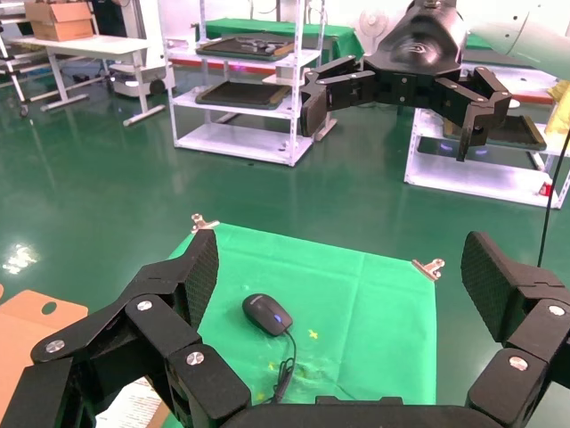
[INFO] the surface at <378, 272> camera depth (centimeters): 87
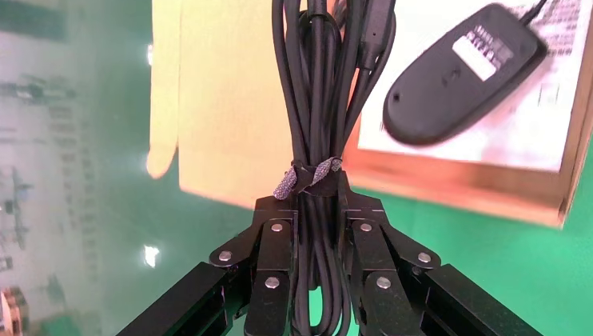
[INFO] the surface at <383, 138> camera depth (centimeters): 28
